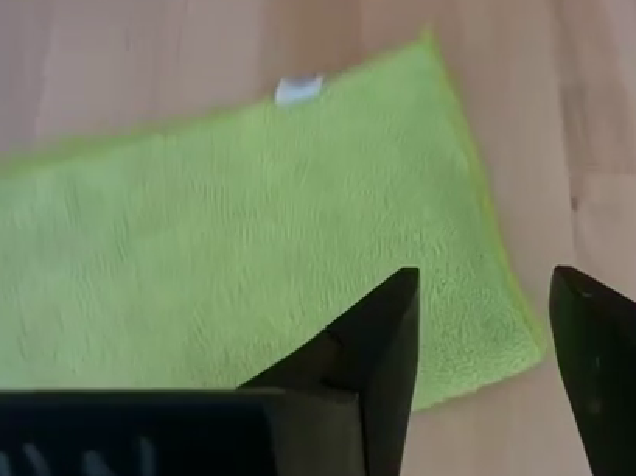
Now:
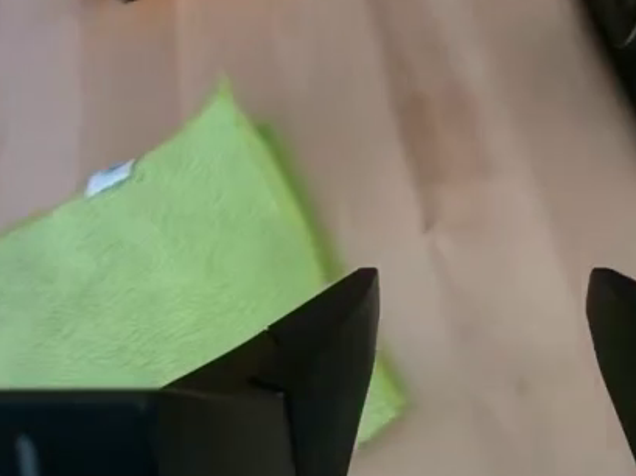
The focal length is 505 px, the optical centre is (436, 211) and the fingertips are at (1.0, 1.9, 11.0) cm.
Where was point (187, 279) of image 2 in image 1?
[367, 206]
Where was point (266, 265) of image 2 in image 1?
[440, 206]
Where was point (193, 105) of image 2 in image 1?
[377, 36]
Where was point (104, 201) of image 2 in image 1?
[292, 114]
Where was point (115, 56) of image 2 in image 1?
out of view
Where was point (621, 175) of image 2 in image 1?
out of view
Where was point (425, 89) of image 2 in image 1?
[589, 81]
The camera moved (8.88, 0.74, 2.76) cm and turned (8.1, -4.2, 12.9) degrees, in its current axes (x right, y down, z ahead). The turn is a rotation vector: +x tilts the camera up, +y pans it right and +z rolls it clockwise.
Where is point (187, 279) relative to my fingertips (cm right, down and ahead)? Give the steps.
Same point in image 1: (367, 206)
Lens distortion: small
Without the rotation = (367, 206) rotated by (-8.1, 4.2, -12.9) degrees = (412, 288)
Parallax in x = 412 - 187 = 225 px
Pixels from centre = 412 - 436 = -24 px
Depth = (focal length * move right - pixels from centre * move ahead) / parallax = (505 * 8.88 - (-24) * 2.76) / 225 = (4484.4 - (-66.24)) / 225 = 4550.64 / 225 = 20.2 cm
Right of the camera = (x - centre x) * depth / focal length = (187 - 436) * 20.2 / 505 = -10.0 cm
Down from the camera = (y - centre y) * depth / focal length = (279 - 211) * 20.2 / 505 = 2.7 cm
Offset = (right, down, depth) - fingertips = (-10.0, 2.7, 20.2) - (1.0, 1.9, 11.0) = (-11.0, 0.8, 9.2) cm
Is that point where the fingertips would close? no
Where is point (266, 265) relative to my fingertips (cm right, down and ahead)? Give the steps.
Same point in image 1: (440, 206)
Lens distortion: small
Without the rotation = (440, 206) rotated by (-8.1, 4.2, -12.9) degrees = (484, 272)
Parallax in x = 484 - 266 = 218 px
Pixels from centre = 484 - 436 = 48 px
Depth = (focal length * move right - pixels from centre * move ahead) / parallax = (505 * 8.88 - 48 * 2.76) / 218 = (4484.4 - 132.48) / 218 = 4351.92 / 218 = 20.0 cm
Right of the camera = (x - centre x) * depth / focal length = (266 - 436) * 20.0 / 505 = -6.7 cm
Down from the camera = (y - centre y) * depth / focal length = (265 - 211) * 20.0 / 505 = 2.1 cm
Offset = (right, down, depth) - fingertips = (-6.7, 2.1, 20.0) - (1.0, 1.9, 11.0) = (-7.7, 0.2, 9.0) cm
Is that point where the fingertips would close? no
